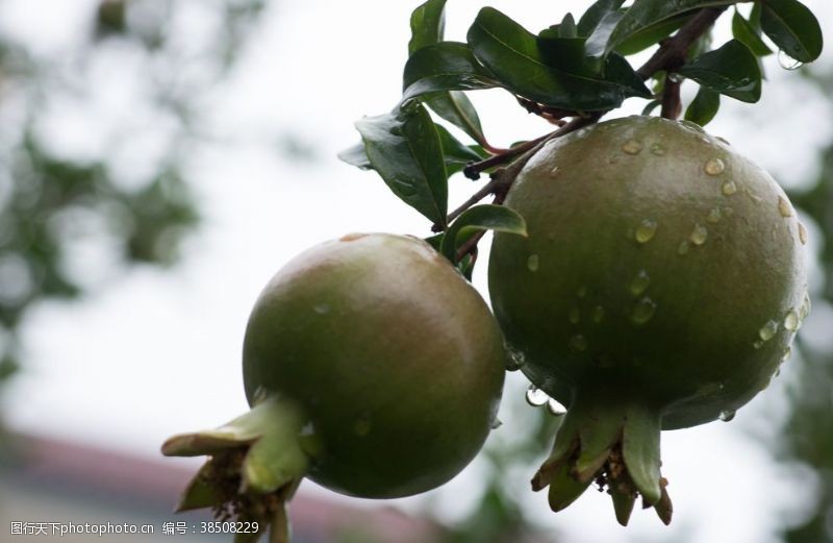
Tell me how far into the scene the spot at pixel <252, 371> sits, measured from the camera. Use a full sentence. The z-distance from the camera to the spot at pixel <252, 371> is 32.1 cm.
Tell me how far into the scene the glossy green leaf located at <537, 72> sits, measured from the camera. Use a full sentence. The z-distance from the camera to the glossy green leaf located at <537, 72> is 34.8 cm.
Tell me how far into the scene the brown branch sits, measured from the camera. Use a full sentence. The z-distance from the camera to the brown branch is 37.2 cm.
